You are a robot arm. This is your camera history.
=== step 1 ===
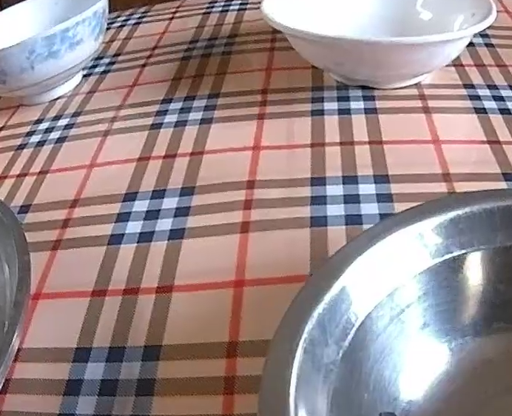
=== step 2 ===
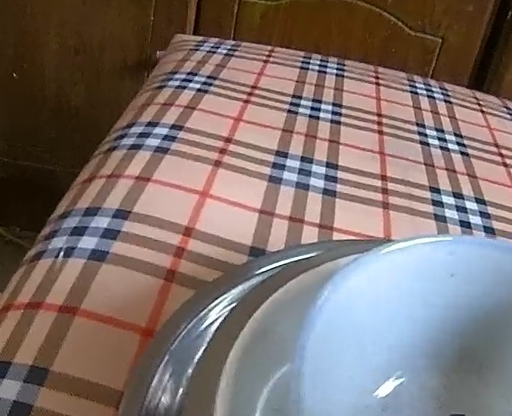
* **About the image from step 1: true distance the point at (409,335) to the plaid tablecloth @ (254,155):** 16 cm
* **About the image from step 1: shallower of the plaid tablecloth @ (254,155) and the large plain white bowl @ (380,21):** the plaid tablecloth
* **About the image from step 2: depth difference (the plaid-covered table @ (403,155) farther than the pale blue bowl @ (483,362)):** 22 cm
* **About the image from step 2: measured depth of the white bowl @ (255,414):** 10 cm
